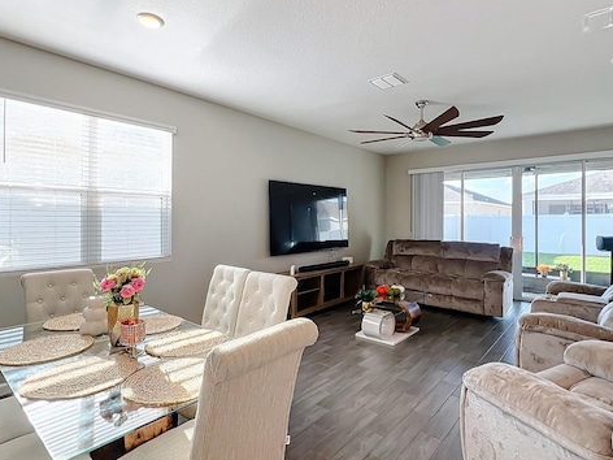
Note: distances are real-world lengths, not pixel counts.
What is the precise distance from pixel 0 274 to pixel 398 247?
5.08m

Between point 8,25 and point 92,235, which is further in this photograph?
point 92,235

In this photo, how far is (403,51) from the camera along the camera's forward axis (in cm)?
261

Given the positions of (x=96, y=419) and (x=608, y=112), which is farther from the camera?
(x=608, y=112)

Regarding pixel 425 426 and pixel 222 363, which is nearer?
pixel 222 363

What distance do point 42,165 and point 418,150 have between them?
569 centimetres

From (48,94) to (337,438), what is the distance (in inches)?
133

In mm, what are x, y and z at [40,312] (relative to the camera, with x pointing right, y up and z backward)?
(-1774, -546, -2289)

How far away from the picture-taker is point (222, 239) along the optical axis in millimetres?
3969

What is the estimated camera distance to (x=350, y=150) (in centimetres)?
595

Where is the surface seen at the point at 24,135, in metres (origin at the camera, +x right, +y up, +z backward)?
(-2.21, 0.74, -2.64)

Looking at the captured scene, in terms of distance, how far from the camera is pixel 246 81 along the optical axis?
127 inches

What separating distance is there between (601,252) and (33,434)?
6.61m

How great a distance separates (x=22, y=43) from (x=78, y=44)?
1.37ft

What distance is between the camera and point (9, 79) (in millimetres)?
2546

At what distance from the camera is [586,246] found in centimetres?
499

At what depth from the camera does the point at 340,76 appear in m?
3.09

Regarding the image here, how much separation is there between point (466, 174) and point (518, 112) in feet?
6.46

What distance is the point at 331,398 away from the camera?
258cm

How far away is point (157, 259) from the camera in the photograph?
342 cm

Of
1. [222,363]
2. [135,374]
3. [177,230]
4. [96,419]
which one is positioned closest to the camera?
[222,363]

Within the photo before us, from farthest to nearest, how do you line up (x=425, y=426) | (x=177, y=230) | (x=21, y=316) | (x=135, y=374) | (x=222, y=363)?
(x=177, y=230) → (x=21, y=316) → (x=425, y=426) → (x=135, y=374) → (x=222, y=363)

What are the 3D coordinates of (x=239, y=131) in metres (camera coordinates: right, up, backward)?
(-0.83, 1.23, -4.12)
